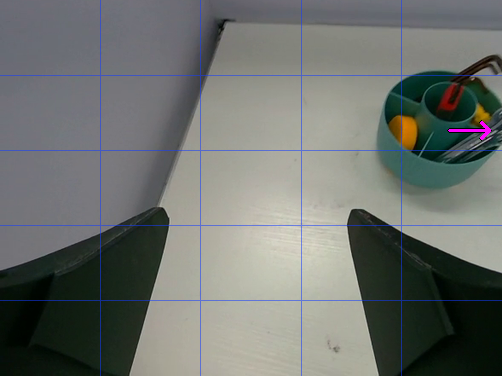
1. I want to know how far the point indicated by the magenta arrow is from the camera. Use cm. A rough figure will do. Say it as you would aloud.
thirty-nine centimetres
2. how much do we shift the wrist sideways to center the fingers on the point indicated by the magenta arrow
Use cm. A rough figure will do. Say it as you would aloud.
twenty-seven centimetres right
